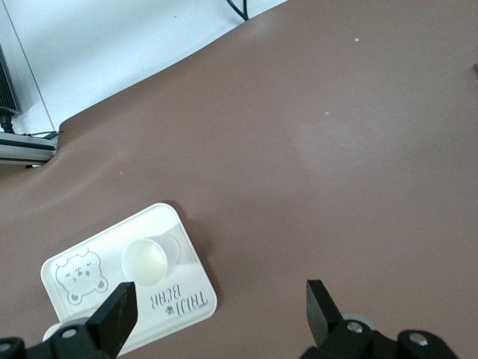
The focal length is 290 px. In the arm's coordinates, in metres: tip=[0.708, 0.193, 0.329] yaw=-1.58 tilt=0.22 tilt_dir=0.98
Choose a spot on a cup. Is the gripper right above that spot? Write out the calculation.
Cup: at (146, 262)
Where the gripper would land: (269, 216)
Offset right in the picture ~ -0.214 m
Offset up in the picture ~ -0.079 m
Picture right, in the arm's axes = (cos(yaw), sin(yaw)) = (cos(-1.58), sin(-1.58)) = (-0.009, -1.000)
Picture up, in the arm's axes = (-sin(yaw), cos(yaw)) = (1.000, -0.009)
Move = offset right * picture right + offset up * picture up = -0.214 * (-0.009, -1.000) + (-0.079) * (1.000, -0.009) = (-0.077, 0.215) m
Target = tip + move = (0.708, 0.193) + (-0.077, 0.215) = (0.631, 0.408) m
Distance to move = sqrt((-0.077)**2 + 0.215**2) = 0.228 m
Lined up (within 0.02 m)? 0.228 >= 0.02, so no
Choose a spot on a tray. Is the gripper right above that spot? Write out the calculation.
Tray: at (190, 273)
Where the gripper would land: (269, 216)
Offset right in the picture ~ -0.141 m
Offset up in the picture ~ -0.102 m
Picture right, in the arm's axes = (cos(yaw), sin(yaw)) = (cos(-1.58), sin(-1.58)) = (-0.009, -1.000)
Picture up, in the arm's axes = (-sin(yaw), cos(yaw)) = (1.000, -0.009)
Move = offset right * picture right + offset up * picture up = -0.141 * (-0.009, -1.000) + (-0.102) * (1.000, -0.009) = (-0.101, 0.142) m
Target = tip + move = (0.708, 0.193) + (-0.101, 0.142) = (0.607, 0.335) m
Distance to move = sqrt((-0.101)**2 + 0.142**2) = 0.174 m
Lined up (within 0.02 m)? 0.174 >= 0.02, so no
